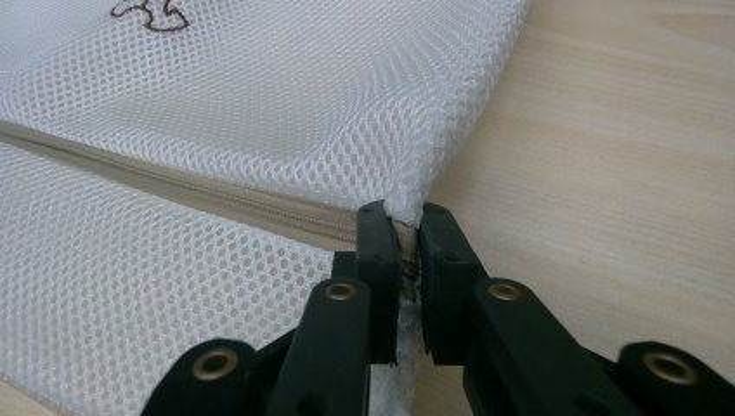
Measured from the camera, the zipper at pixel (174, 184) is 16 centimeters away.
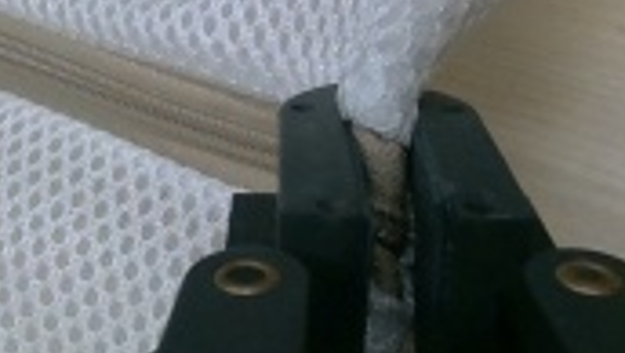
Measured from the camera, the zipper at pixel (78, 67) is 15 centimeters away.
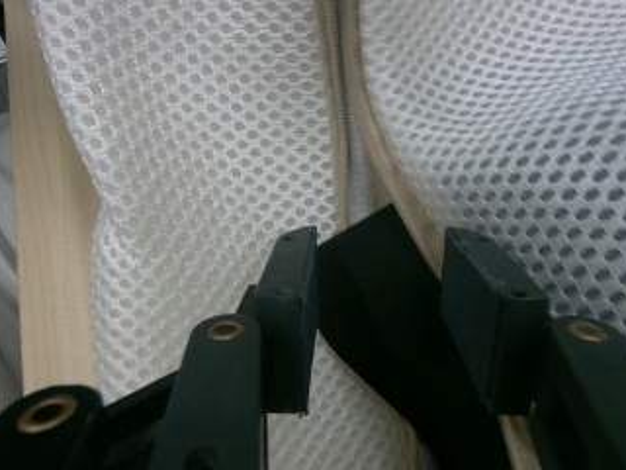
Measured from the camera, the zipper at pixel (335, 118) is 15 centimeters away.
